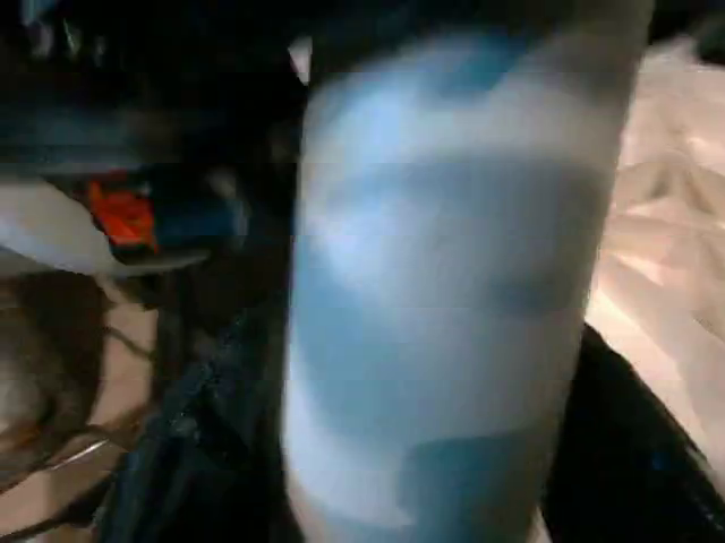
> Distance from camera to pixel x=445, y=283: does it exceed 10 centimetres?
No
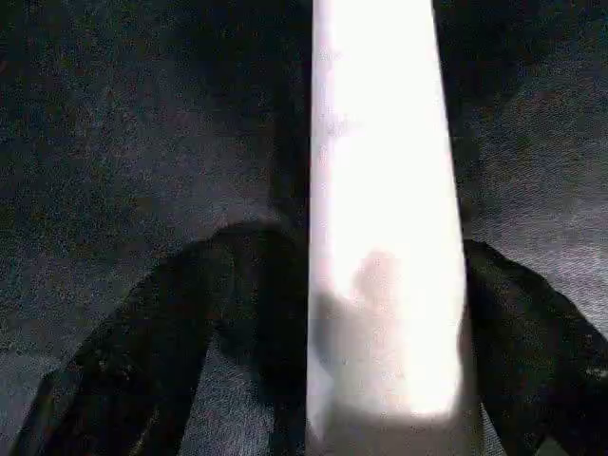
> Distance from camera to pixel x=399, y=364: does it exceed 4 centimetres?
Yes
